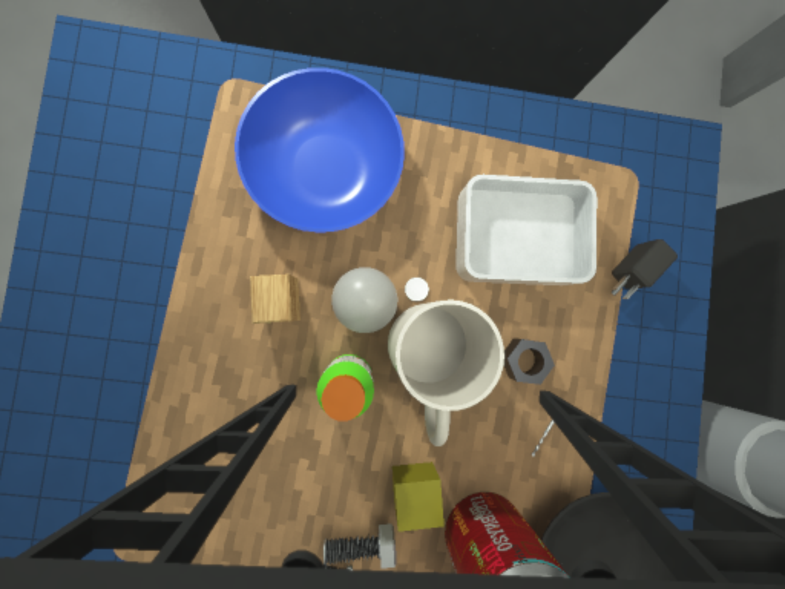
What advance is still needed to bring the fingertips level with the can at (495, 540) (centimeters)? About 13 cm
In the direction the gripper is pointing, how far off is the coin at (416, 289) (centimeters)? About 23 cm
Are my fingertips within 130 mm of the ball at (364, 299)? No
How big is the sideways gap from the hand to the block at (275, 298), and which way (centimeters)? Left 11 cm
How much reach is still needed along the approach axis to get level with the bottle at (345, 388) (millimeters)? About 127 mm
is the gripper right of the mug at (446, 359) No
